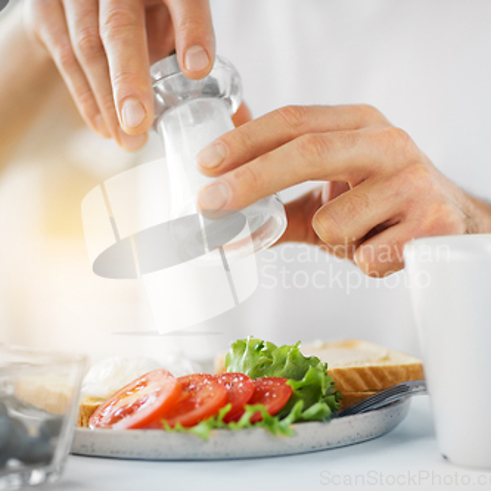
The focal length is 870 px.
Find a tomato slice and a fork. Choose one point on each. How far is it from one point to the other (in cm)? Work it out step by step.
Tomato slice: pixel (139, 401), depth ≈ 48.6 cm
Fork: pixel (387, 397), depth ≈ 50.4 cm
Difference across the image ≈ 14.0 cm
Depth difference = 50.4 − 48.6 = 1.8 cm
Total distance = √(difference across the image² + depth difference²) = √(14.0² + 1.8²) = 14.1 cm
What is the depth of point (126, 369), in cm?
57.5
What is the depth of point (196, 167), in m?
0.559
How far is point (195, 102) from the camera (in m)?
0.596
